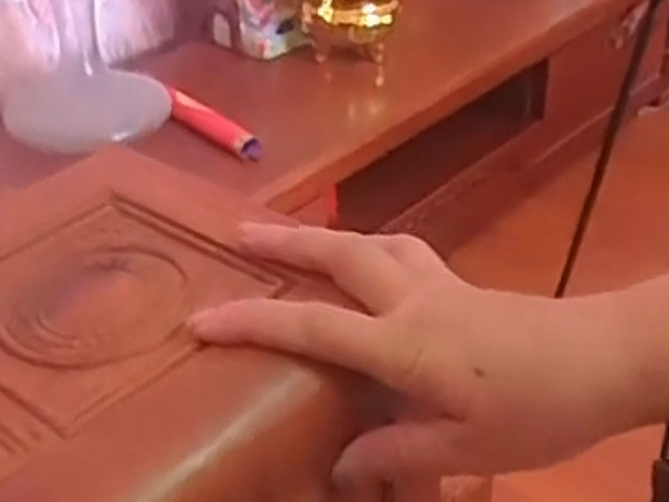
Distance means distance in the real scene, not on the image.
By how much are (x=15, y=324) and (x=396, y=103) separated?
1.20 metres

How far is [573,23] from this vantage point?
5.822 ft

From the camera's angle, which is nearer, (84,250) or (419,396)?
(419,396)

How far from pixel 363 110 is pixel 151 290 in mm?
1152

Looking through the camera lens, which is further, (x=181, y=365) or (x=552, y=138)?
(x=552, y=138)

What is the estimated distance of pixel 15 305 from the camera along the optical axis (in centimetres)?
39.0

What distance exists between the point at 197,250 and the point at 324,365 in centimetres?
8.6

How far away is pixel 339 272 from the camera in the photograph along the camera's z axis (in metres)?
0.39

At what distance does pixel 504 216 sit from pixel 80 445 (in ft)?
4.73

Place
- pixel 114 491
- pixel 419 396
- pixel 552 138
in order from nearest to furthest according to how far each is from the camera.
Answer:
pixel 114 491
pixel 419 396
pixel 552 138

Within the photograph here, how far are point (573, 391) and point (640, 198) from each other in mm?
1633

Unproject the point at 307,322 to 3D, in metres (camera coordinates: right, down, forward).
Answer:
(-0.009, 0.025, 0.363)

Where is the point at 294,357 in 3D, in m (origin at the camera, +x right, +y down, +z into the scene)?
(-0.014, 0.037, 0.367)

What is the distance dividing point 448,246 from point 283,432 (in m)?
1.33

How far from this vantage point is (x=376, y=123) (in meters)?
1.54

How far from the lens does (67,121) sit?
1.29 m

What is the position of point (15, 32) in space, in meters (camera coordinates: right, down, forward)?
(-0.446, -0.306, 1.438)

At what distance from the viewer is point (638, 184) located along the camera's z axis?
1.90 metres

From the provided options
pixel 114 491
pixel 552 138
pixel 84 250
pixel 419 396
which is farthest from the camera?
pixel 552 138

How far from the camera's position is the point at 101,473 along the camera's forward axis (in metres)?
0.33

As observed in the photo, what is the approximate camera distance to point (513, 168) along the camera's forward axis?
181.4cm

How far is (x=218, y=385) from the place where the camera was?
0.36m
